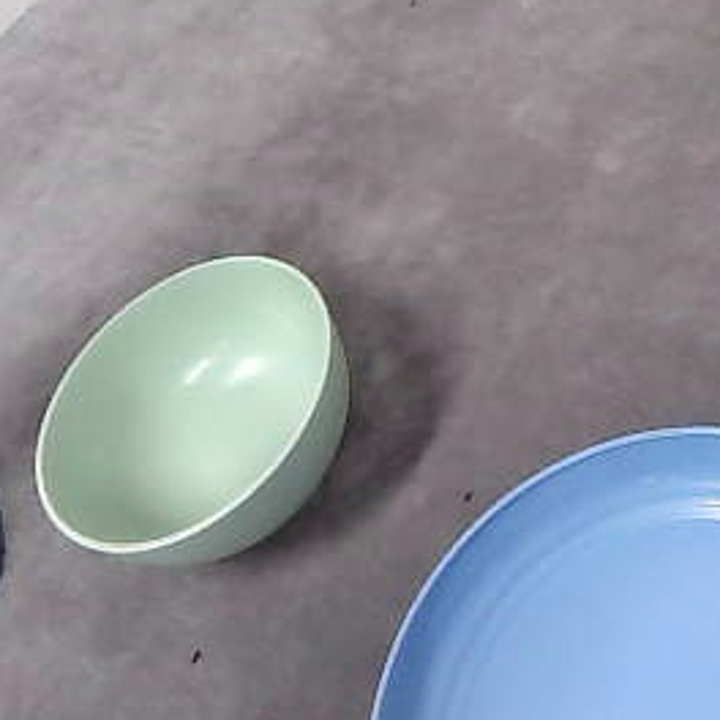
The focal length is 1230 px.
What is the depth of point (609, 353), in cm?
48.7
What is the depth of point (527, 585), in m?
0.427
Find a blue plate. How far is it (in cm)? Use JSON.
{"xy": [658, 675], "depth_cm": 39.5}
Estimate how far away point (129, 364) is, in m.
0.566
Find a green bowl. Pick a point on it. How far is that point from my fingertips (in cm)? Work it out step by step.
Where the fingertips would meet: at (462, 518), depth ≈ 12.3 cm
Green bowl: at (197, 415), depth ≈ 55.9 cm
Forward = object depth − fingertip depth = 55.9 − 12.3 = 43.6 cm
Right of the fingertips ≈ -11.7 cm
Down from the fingertips ≈ 5.8 cm
Total distance = √(forward² + right² + down²) = √(43.6² + (-11.7)² + 5.8²) = 45.5 cm
